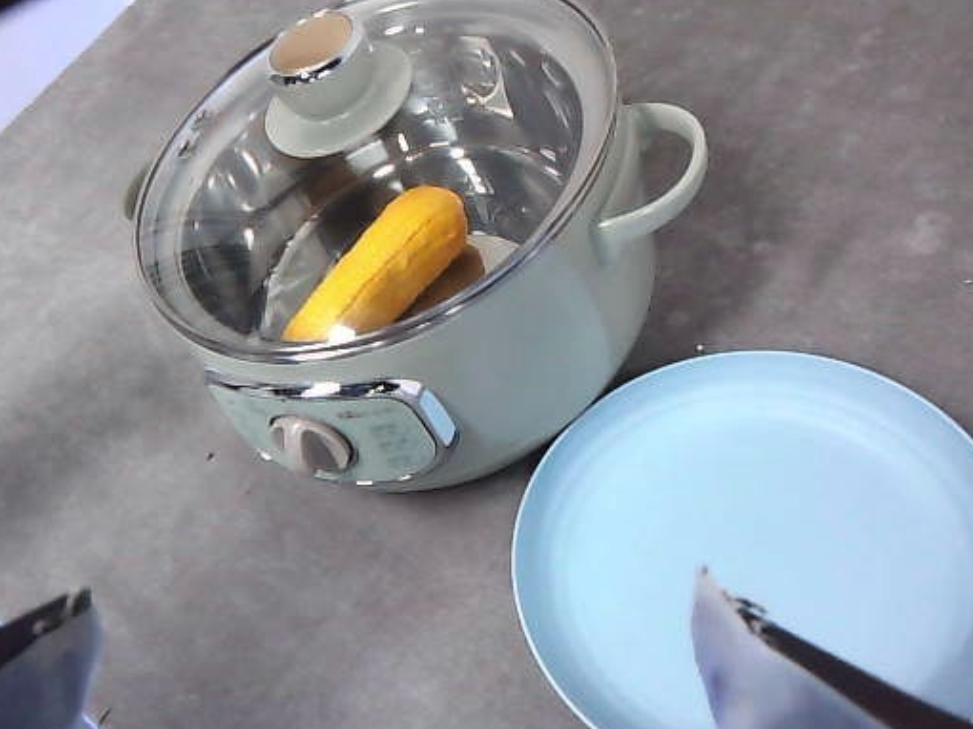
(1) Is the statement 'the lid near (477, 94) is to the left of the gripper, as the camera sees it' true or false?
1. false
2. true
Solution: 1.
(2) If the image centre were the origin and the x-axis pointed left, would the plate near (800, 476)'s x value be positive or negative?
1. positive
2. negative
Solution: 2.
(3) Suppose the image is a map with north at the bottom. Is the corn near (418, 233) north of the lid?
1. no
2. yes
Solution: 2.
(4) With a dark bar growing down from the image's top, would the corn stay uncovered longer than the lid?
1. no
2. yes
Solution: 2.
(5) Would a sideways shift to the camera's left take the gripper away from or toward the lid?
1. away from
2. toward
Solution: 1.
